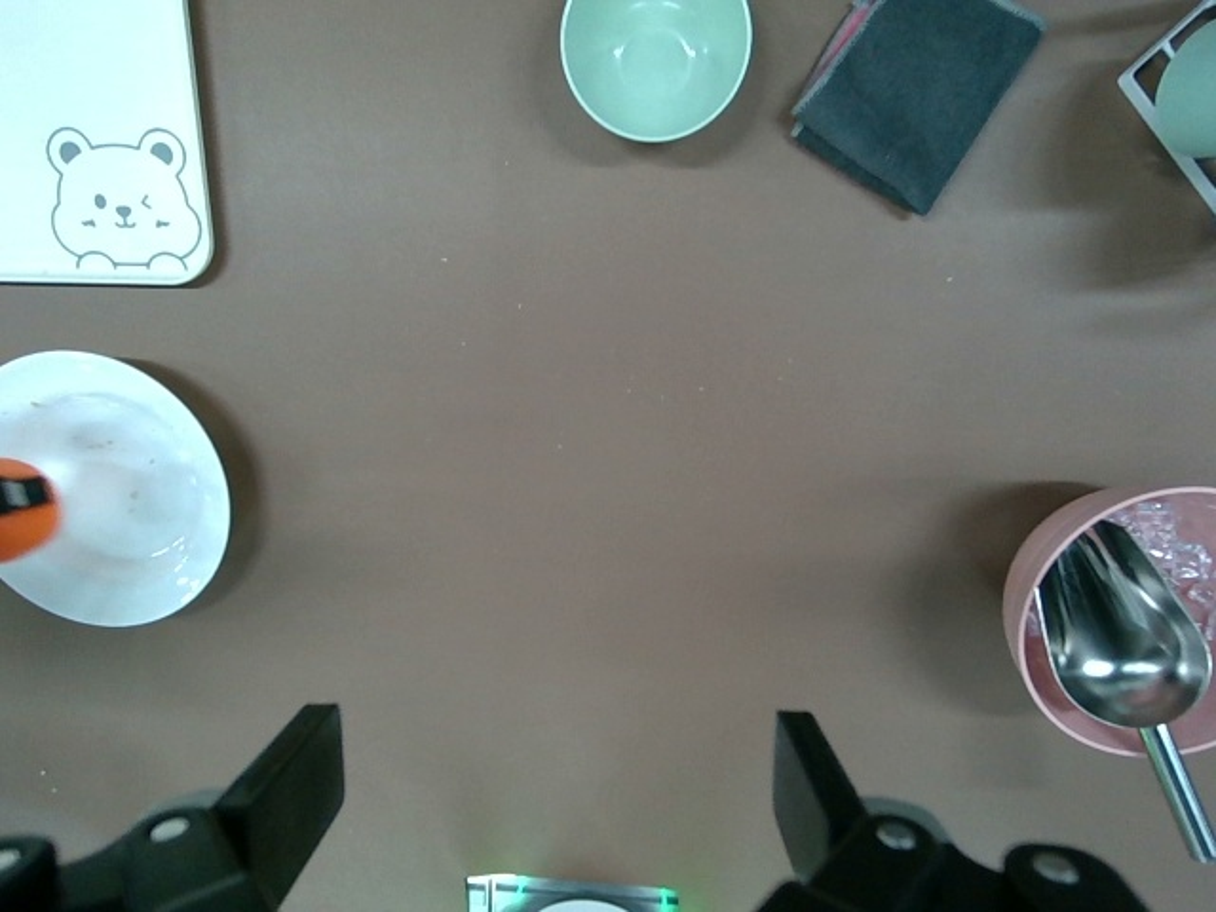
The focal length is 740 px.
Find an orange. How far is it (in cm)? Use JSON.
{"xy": [16, 519], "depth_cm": 52.2}
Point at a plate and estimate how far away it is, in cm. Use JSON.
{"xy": [114, 523], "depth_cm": 60.6}
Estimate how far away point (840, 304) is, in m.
0.541
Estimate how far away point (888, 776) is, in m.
0.629
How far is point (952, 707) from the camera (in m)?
0.611
